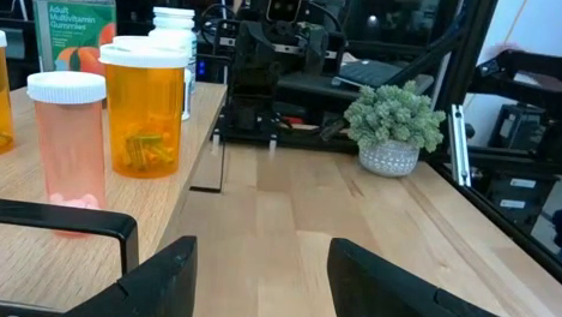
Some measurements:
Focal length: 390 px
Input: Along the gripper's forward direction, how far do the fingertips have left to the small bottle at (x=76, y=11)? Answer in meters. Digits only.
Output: 0.233
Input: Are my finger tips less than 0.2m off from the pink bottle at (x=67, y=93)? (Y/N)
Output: Y
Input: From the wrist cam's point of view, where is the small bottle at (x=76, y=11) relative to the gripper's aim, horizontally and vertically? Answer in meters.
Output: left: 0.131 and up: 0.083
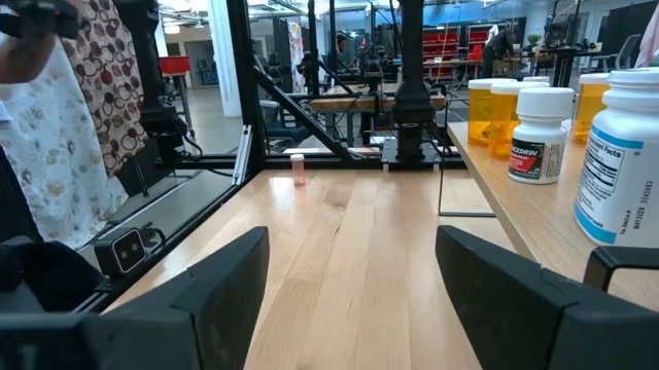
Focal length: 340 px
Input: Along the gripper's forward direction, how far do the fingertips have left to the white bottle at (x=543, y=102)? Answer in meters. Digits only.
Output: 0.139
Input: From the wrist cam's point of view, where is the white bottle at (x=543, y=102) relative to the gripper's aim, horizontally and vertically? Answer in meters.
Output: right: 0.135 and up: 0.029
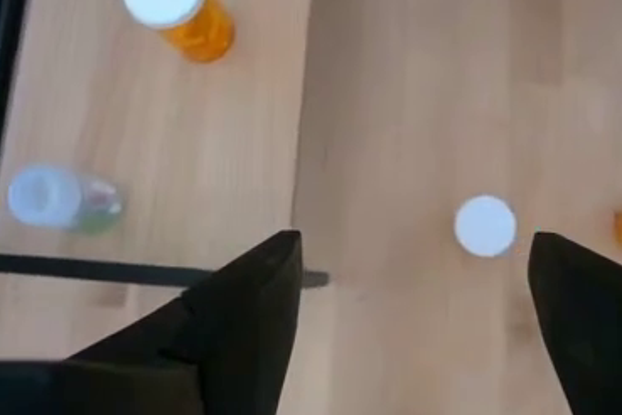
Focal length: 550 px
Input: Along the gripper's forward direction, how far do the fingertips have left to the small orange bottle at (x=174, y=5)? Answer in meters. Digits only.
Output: 0.213
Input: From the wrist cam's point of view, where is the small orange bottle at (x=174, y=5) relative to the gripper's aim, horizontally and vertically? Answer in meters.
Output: left: 0.114 and up: 0.039
